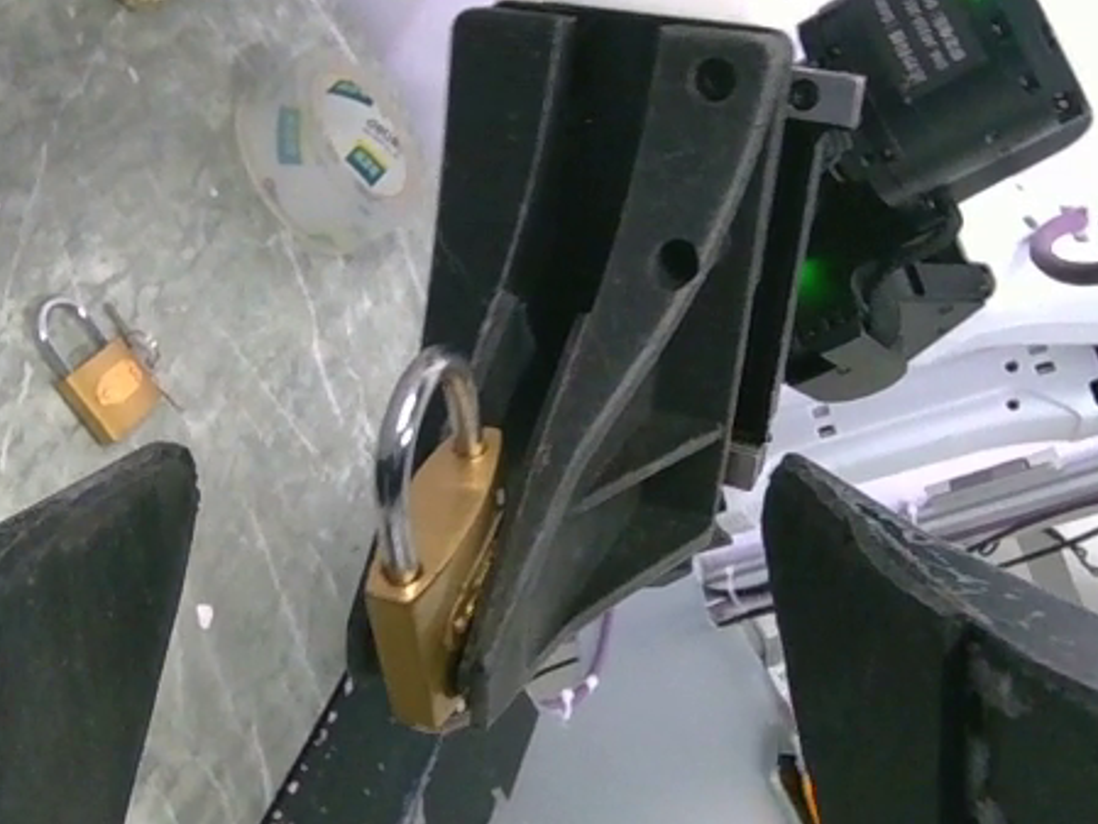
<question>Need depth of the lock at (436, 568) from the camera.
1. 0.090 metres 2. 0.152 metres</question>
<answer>2. 0.152 metres</answer>
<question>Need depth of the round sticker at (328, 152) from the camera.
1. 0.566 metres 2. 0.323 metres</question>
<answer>1. 0.566 metres</answer>
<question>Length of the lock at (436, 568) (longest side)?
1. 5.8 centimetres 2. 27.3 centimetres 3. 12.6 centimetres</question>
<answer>1. 5.8 centimetres</answer>
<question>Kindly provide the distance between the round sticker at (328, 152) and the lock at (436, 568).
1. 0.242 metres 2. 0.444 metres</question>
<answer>2. 0.444 metres</answer>
